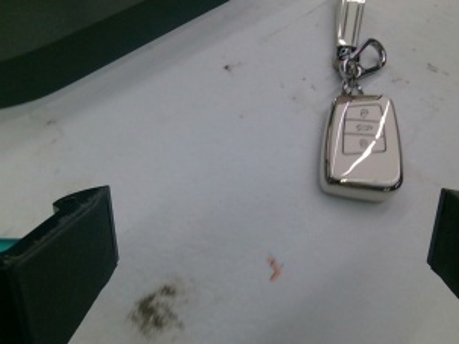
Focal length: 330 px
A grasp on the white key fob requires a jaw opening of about 1.6 inches.
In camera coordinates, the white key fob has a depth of 6.6 inches.
